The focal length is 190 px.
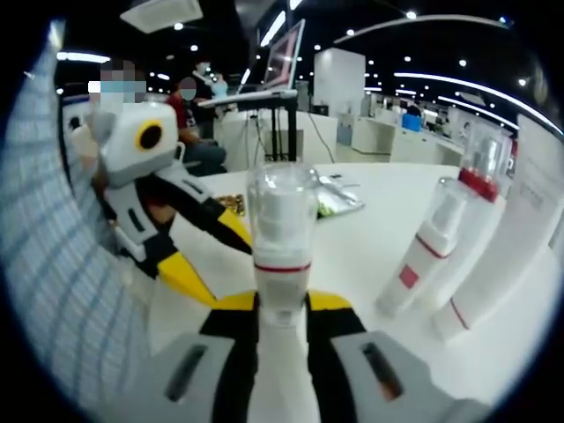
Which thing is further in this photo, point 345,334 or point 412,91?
point 412,91

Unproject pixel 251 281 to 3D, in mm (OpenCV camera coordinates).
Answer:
(-30, 69, 170)

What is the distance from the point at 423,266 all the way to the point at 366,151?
3.567 m

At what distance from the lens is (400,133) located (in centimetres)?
214.1

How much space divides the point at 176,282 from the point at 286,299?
7.7 centimetres

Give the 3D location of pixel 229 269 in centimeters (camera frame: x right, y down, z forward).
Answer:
(-5.5, 6.1, 18.2)

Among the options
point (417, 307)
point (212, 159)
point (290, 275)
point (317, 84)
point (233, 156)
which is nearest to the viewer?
point (290, 275)

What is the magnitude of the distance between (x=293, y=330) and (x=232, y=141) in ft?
5.561

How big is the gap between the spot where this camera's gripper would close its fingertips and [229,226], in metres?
0.080

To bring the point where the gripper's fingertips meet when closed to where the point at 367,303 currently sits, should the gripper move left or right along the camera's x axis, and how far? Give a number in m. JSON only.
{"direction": "right", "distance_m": 0.068}

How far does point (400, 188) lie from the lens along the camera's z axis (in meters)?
0.375

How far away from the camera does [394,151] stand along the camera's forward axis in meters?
2.335

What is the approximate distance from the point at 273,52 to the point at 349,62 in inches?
146.83

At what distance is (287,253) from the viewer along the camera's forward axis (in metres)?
0.081

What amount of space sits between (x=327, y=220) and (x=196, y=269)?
18.3 centimetres

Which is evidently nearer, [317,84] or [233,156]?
[233,156]

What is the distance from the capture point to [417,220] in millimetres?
260

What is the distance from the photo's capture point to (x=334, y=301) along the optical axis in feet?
0.308

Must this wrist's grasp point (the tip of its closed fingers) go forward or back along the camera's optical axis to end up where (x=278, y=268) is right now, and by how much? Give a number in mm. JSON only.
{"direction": "back", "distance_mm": 43}

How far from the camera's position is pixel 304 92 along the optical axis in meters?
3.913

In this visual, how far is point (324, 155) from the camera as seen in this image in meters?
2.028

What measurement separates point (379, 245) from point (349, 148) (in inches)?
146.96

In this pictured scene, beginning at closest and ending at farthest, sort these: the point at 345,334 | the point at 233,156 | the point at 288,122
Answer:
the point at 345,334, the point at 288,122, the point at 233,156

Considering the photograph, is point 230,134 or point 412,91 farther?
point 412,91

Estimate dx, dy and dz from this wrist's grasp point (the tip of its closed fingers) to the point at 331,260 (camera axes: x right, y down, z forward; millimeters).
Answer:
(43, -1, 67)

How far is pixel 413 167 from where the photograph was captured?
54.6 centimetres

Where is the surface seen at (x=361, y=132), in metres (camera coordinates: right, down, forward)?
(1.461, -1.452, 2.978)
